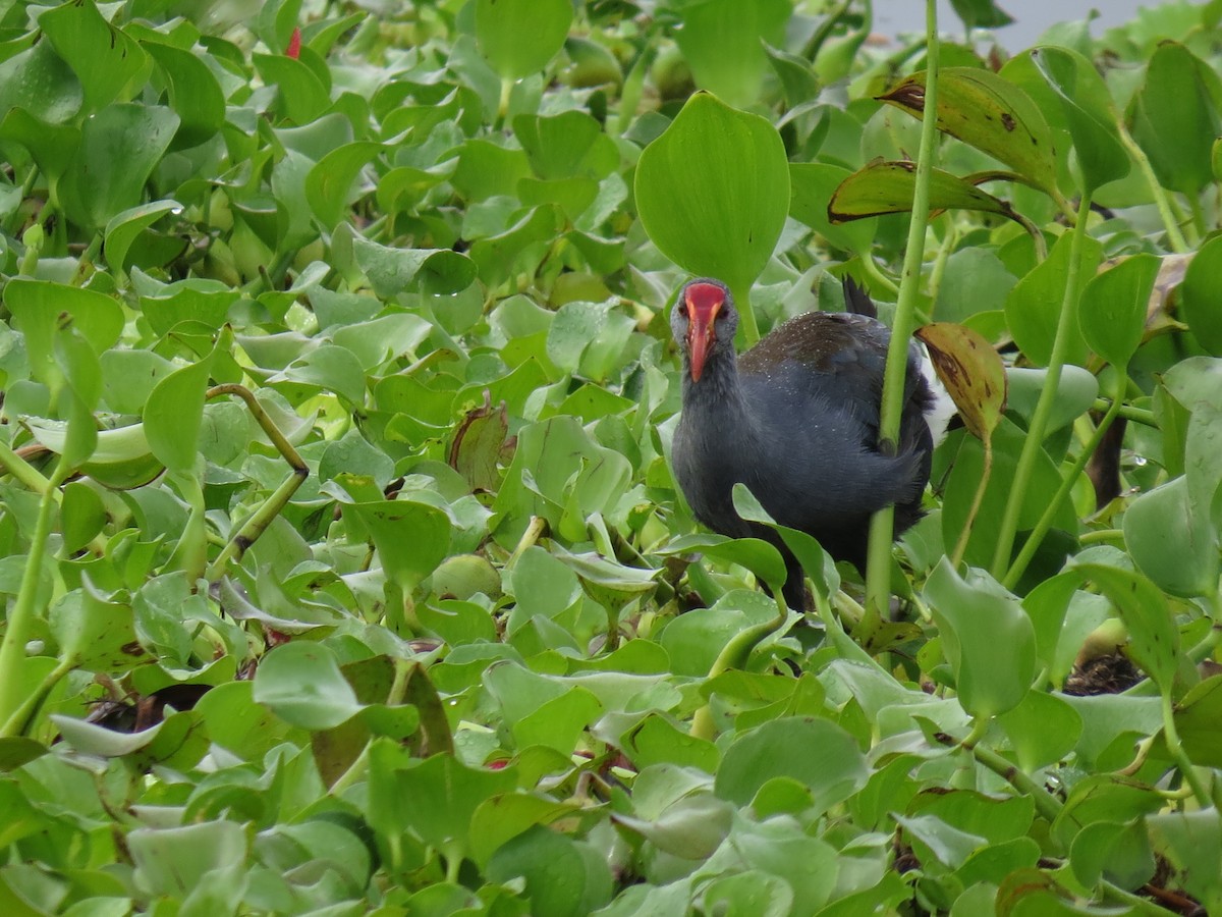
The breadth of the bird is about 0.19 m.
The width of the green stem at x=1043, y=403 is 0.01 m.
The span of the green leaf at x=714, y=191 along its longest direction is 0.14 m.
The scene depth at the bird is 1.71 m.
